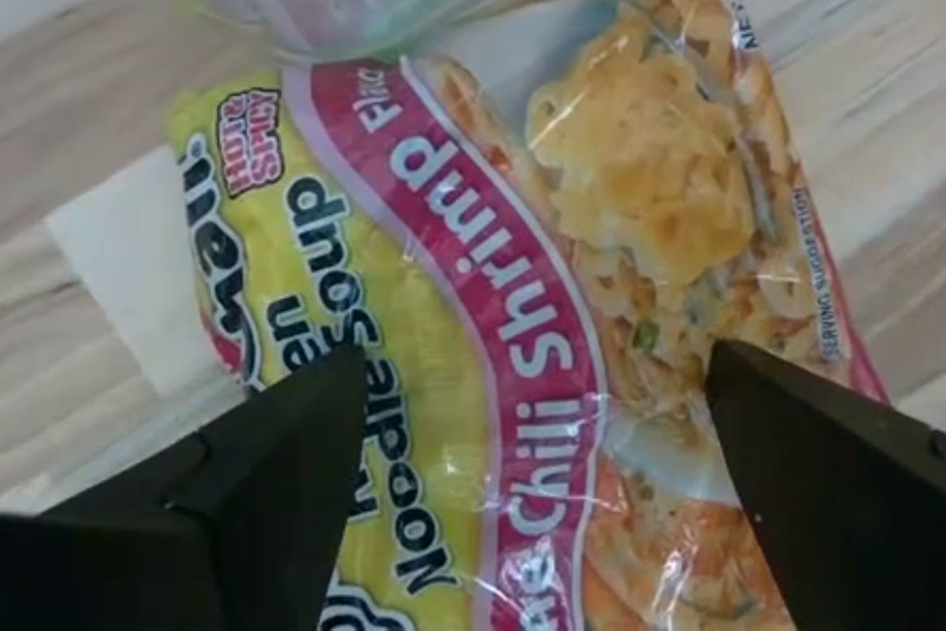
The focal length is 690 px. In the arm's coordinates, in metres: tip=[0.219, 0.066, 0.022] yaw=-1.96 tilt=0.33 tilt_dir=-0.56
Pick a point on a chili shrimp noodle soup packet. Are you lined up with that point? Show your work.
Chili shrimp noodle soup packet: pixel (525, 333)
Going straight down, the gripper lands at: (549, 374)
Gap right in the picture: about -0.004 m
Gap up in the picture: about 0.007 m
Picture right, in the arm's axes = (cos(yaw), sin(yaw)) = (cos(-1.96), sin(-1.96)) = (-0.379, -0.925)
Picture up, in the arm's axes = (-sin(yaw), cos(yaw)) = (0.925, -0.379)
Move = gap right * picture right + gap up * picture up = -0.004 * (-0.379, -0.925) + 0.007 * (0.925, -0.379) = (0.008, 0.001) m
Target = tip + move = (0.219, 0.066) + (0.008, 0.001) = (0.227, 0.067) m
Distance to move = sqrt(0.008^2 + 0.001^2) = 0.008 m
Lined up (within 0.02 m)? 0.008 < 0.02, so yes
